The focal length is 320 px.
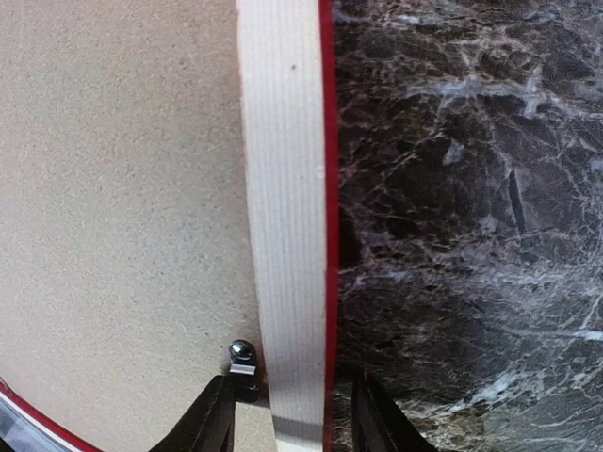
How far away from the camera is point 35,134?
0.313 ft

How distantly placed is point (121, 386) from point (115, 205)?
0.301 feet

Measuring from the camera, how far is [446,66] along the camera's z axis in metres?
0.061

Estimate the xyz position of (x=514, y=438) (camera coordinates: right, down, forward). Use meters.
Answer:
(0.091, 0.087, 0.090)

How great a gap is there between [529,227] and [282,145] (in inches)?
2.59

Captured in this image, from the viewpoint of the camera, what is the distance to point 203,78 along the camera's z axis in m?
0.076

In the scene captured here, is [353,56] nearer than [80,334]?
Yes

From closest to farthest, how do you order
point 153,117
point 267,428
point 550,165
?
point 550,165 → point 153,117 → point 267,428

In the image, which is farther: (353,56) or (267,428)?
(267,428)

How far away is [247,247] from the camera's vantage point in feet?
0.291

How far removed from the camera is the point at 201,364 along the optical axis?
107 millimetres

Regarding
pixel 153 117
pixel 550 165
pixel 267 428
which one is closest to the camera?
pixel 550 165

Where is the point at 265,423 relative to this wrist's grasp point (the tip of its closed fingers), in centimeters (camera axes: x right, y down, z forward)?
(-1.1, 2.6, 1.7)

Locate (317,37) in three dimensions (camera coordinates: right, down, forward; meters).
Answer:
(0.006, -0.042, 0.063)

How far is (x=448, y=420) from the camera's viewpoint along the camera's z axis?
0.094 metres

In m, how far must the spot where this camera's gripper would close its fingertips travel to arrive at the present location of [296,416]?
0.011

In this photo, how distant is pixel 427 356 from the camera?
8.7cm

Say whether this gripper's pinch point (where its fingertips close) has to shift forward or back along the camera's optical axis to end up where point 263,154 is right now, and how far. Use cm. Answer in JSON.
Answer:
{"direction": "back", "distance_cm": 2.1}

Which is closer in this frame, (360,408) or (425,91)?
(425,91)

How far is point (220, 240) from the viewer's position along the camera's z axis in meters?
0.090

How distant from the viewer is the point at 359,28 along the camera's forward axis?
0.063 m

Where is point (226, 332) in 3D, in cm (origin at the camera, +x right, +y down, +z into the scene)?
(-2.1, 3.4, 9.9)

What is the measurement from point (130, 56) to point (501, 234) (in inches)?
4.48

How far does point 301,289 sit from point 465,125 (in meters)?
0.057

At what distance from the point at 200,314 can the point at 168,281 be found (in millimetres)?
15

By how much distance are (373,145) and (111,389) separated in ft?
0.520

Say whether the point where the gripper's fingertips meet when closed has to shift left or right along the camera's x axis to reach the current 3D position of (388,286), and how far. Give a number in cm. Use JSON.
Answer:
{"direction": "right", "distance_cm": 2.5}
